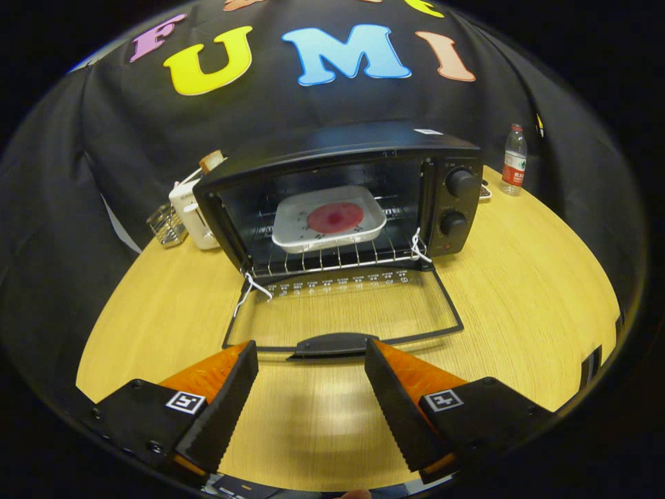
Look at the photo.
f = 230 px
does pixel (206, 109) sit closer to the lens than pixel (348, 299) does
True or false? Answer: False
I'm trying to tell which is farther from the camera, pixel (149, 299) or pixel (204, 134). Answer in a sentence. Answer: Pixel (204, 134) is further away.
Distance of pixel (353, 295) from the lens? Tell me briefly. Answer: Roughly 28.8 centimeters.
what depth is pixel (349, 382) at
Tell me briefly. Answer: Roughly 20.0 centimeters.
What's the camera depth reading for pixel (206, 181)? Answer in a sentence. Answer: The depth is 21.4 centimeters.
